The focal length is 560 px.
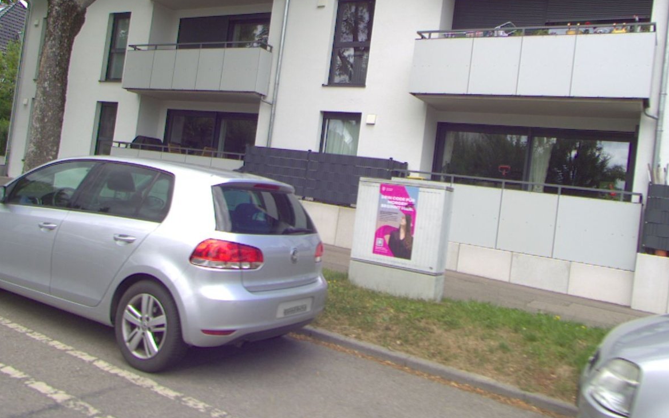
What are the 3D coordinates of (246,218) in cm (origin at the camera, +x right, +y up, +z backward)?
(-65, -6, -413)

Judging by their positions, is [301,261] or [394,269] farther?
[394,269]

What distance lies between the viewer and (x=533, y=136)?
1220cm

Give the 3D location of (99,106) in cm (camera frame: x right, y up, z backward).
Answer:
(-766, 321, -1812)

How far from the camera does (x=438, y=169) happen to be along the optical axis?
1316 centimetres

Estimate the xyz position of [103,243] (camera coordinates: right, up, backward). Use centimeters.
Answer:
(-175, -25, -424)

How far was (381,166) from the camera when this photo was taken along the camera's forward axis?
11.8 meters

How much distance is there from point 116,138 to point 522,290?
13099mm

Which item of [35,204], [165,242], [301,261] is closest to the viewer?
[165,242]

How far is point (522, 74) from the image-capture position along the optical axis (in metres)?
10.6

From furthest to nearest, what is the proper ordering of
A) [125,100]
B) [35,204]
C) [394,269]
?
[125,100] > [394,269] > [35,204]

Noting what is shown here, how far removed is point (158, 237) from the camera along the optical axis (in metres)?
4.02

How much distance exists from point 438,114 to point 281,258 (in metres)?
9.54

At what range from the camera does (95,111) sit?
1805cm

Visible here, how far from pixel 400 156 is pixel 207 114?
273 inches

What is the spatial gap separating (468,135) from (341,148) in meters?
3.66

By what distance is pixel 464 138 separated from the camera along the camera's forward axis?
1484cm

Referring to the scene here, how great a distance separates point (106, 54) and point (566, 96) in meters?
14.3

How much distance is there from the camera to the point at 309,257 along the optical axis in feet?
15.2

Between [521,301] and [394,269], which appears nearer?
[394,269]

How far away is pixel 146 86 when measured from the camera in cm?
1608

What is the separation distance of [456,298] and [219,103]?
10.6m

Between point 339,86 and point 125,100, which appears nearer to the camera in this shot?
point 339,86
